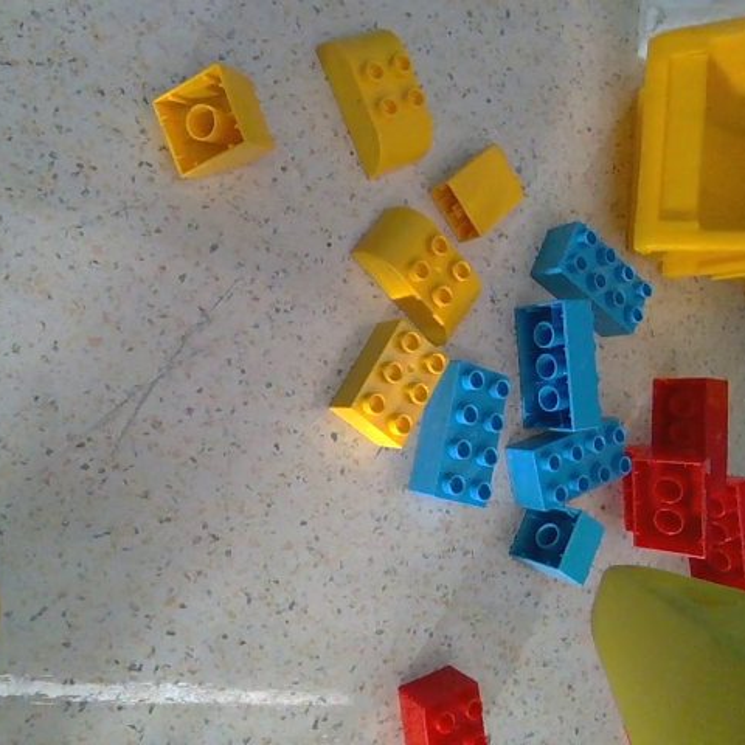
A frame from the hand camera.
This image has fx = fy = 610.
Right now, the red legos at pixel x=680, y=480 is 302 millimetres from the gripper tips.
Measured at the fingertips, my distance to the blue legos at pixel x=460, y=432 is 197 millimetres.
Compared with the jaws, the yellow legos at pixel x=391, y=379 is off to the right.
Depth-wise, along the approach, the yellow legos at pixel x=391, y=379 lies in front of the fingers by 162 millimetres.
